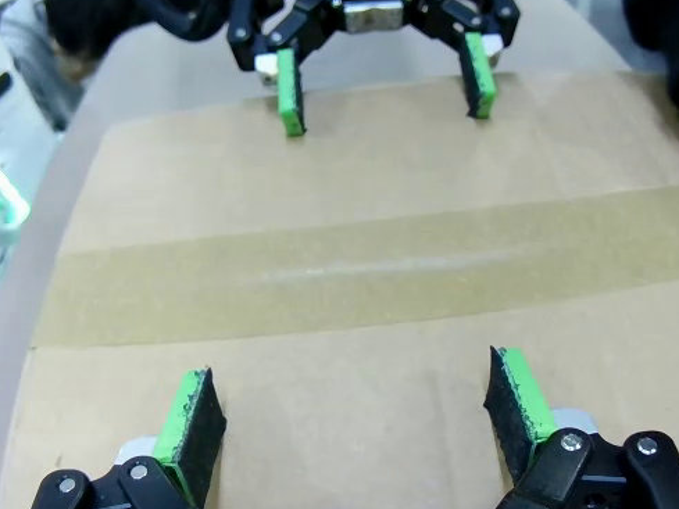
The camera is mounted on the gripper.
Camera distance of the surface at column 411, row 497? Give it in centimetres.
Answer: 12.6 centimeters.
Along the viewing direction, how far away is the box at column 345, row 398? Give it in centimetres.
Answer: 14.9 centimeters.
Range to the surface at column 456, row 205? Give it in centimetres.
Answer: 19.6 centimeters.
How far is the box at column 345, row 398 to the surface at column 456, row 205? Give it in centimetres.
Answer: 9.0 centimeters.
